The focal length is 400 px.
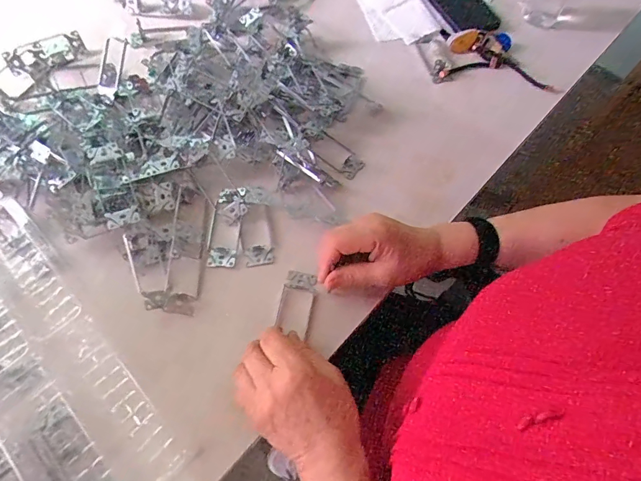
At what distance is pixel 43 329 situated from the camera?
391 millimetres

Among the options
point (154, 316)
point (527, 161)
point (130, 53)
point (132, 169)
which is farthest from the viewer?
point (130, 53)

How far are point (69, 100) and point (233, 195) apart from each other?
0.255m

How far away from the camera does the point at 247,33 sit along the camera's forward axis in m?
0.578

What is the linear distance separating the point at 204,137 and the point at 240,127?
48 millimetres

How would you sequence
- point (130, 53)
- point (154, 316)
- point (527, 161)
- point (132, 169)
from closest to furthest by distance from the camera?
point (154, 316) → point (132, 169) → point (527, 161) → point (130, 53)

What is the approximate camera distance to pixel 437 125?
555 millimetres

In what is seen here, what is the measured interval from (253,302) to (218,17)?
0.447 meters

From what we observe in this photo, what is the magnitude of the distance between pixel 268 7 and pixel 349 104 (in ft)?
0.781

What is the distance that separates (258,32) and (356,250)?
37.9cm

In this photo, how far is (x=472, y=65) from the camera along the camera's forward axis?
584 millimetres

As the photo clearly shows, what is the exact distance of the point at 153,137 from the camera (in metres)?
0.498

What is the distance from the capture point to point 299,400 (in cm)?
33.3

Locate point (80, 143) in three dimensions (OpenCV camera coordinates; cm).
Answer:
(-28.9, -11.6, 48.5)

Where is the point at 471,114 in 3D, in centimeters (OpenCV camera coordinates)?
(21.2, -17.8, 56.7)

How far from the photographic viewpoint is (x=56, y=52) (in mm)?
567

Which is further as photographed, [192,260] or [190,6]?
[190,6]

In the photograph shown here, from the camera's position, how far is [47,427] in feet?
1.178

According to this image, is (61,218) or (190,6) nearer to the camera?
(61,218)

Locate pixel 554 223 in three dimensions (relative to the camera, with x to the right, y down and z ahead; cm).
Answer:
(24.7, -1.8, 42.5)

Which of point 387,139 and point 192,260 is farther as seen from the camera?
point 387,139

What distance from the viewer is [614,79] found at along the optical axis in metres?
0.534

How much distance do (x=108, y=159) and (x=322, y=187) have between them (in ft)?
0.820
